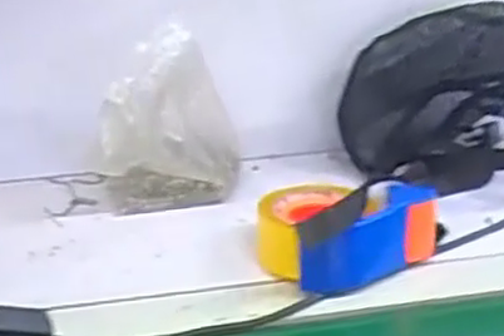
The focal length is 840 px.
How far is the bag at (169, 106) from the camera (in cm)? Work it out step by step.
Edge pixels: (169, 23), (169, 209)
Actual size ≈ 17.9 cm
Size in pixels = 209 − 23 = 186 px
Distance = focal length × actual size ÷ size in pixels = 840 × 17.9 ÷ 186 = 80.8 cm
